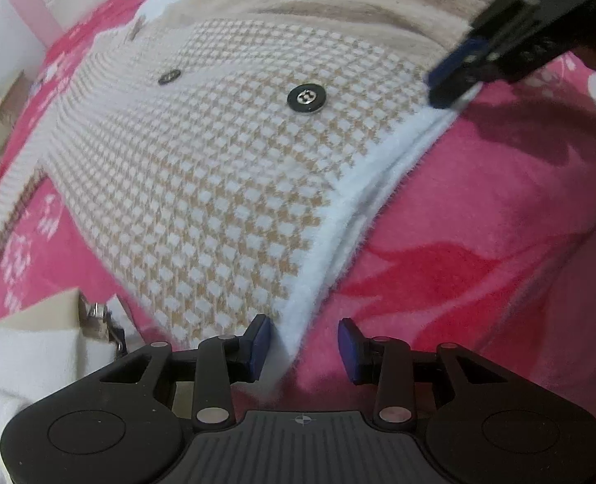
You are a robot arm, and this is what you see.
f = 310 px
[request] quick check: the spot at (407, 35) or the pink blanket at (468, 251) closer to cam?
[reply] pink blanket at (468, 251)
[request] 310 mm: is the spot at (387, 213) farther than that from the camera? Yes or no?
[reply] no
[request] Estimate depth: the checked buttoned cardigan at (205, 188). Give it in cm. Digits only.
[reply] 16.3
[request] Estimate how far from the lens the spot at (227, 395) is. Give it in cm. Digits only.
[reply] 6.7
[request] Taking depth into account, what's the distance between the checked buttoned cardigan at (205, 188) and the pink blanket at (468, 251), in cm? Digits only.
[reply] 13.9
